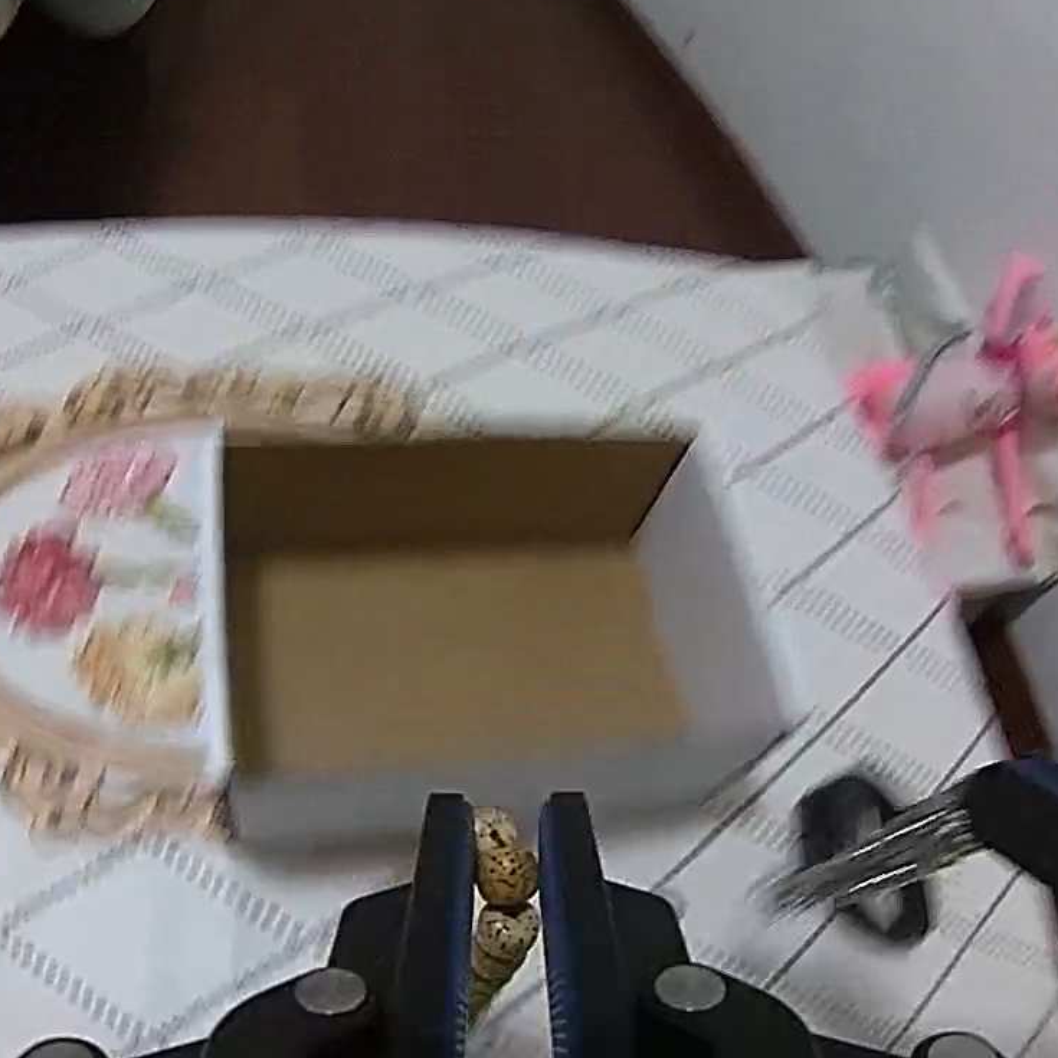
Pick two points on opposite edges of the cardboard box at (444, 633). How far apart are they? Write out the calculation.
Physical span: about 19.1 cm
Edge pixels: (221, 643), (765, 619)
Span in pixels = sqrt((765 - 221)^2 + (643 - 619)^2) = 545 px
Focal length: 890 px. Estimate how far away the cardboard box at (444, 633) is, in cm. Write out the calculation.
Distance from the camera = focal length * physical span / span in pixels = 890 * 19.1 / 545 = 31.2 cm
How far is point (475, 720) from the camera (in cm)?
31.6
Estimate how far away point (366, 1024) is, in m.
0.08
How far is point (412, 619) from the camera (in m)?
0.33
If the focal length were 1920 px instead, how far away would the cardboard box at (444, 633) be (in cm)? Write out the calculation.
Distance from the camera = focal length * physical span / span in pixels = 1920 * 19.1 / 545 = 67.3 cm
